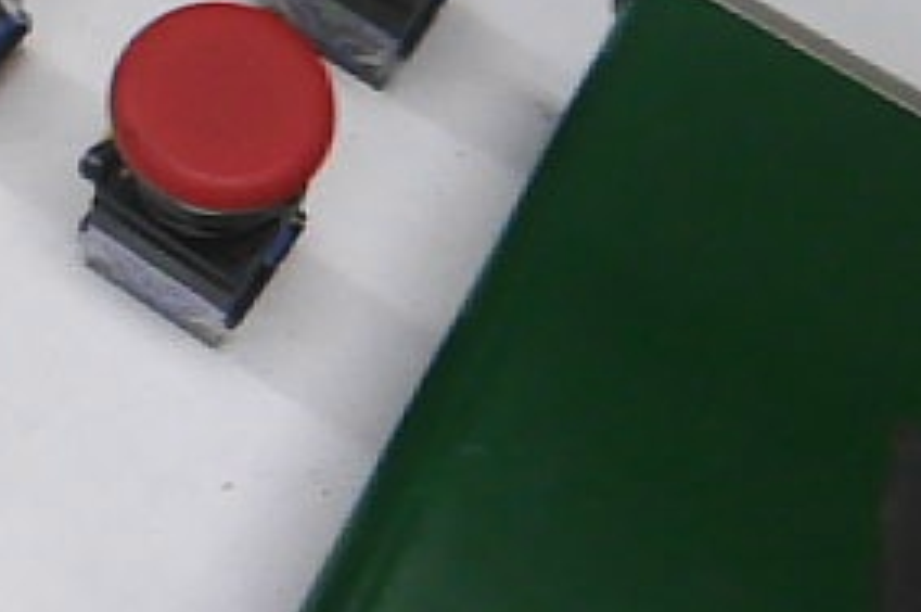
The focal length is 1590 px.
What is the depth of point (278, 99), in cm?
26.4
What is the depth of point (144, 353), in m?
0.32
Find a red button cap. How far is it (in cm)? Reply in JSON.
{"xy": [219, 96], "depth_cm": 26.2}
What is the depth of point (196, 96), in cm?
26.2
